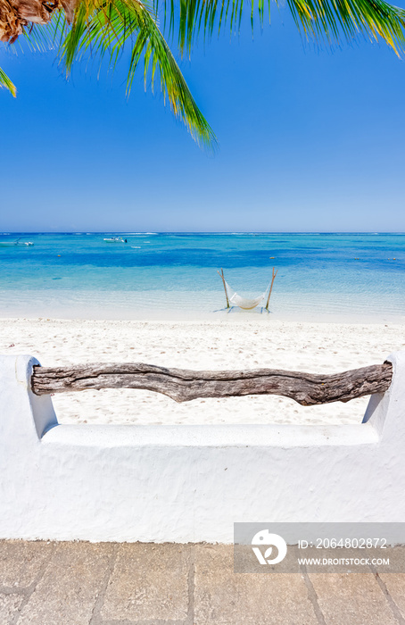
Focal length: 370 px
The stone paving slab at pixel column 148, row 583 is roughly 0.48 meters across.
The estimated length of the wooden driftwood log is 1.91 meters.
